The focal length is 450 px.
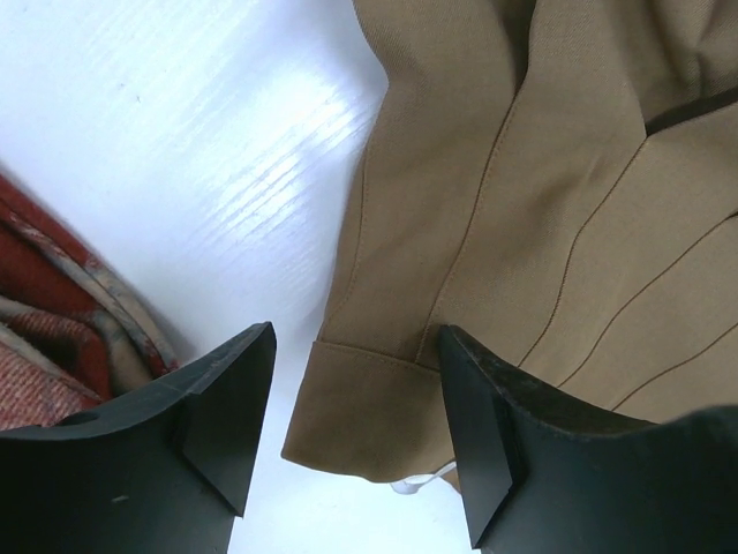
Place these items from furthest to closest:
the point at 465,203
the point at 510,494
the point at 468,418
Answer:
the point at 465,203 > the point at 468,418 > the point at 510,494

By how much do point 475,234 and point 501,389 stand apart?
0.269 ft

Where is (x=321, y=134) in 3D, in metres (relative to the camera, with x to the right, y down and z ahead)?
(-0.019, -0.056, 0.169)

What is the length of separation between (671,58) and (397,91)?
3.54 inches

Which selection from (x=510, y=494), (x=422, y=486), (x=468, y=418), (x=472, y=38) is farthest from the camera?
(x=422, y=486)

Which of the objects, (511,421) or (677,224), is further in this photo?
(677,224)

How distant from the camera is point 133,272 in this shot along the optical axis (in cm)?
19.2

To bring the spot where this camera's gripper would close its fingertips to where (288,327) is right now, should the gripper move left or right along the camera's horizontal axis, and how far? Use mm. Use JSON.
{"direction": "left", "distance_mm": 31}

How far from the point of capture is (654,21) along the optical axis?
0.140m

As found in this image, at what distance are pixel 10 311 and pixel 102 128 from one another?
0.255 ft

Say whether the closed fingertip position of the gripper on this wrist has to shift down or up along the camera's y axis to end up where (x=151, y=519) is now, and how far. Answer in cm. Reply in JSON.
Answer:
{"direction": "down", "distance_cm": 2.2}

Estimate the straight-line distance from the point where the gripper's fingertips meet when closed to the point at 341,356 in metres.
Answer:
0.023

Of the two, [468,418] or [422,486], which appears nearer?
[468,418]

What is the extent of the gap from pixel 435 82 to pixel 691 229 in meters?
0.112

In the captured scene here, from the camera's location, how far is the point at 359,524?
24.4 cm

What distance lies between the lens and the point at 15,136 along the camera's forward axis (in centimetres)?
17.1

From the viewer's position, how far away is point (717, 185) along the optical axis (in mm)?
159

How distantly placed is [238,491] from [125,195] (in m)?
0.126

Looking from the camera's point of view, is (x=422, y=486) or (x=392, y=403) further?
(x=422, y=486)

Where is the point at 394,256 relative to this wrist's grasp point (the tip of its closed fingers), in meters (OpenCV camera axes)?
(0.014, -0.026, 0.014)

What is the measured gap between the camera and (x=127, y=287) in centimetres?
19.4

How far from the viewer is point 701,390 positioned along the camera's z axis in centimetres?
19.3

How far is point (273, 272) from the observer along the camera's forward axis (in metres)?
0.190

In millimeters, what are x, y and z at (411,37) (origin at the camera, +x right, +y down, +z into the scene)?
(11, -73, 133)

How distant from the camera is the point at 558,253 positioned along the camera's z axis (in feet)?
0.540

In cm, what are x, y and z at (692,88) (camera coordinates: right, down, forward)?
(10.7, -6.5, 15.0)
